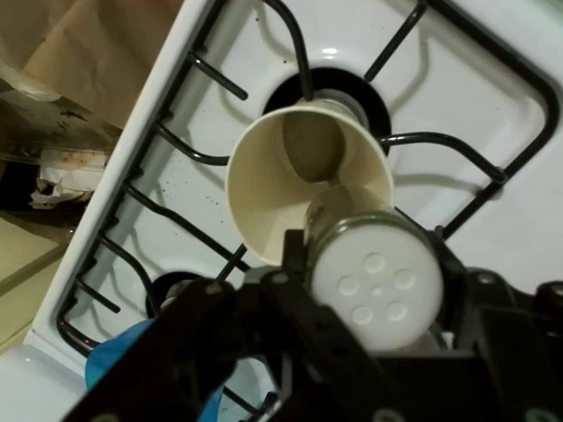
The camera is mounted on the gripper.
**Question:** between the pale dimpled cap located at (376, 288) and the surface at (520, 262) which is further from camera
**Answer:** The surface at (520, 262).

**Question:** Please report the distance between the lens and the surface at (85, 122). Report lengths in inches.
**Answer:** ~22.7 inches.

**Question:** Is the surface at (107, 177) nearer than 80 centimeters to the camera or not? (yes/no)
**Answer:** Yes.

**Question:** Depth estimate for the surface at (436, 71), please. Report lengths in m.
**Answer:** ~0.294 meters.

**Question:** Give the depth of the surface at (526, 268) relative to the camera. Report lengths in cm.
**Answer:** ~30.5 centimeters.

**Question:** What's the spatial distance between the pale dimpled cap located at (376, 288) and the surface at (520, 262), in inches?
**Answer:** ~8.8 inches.

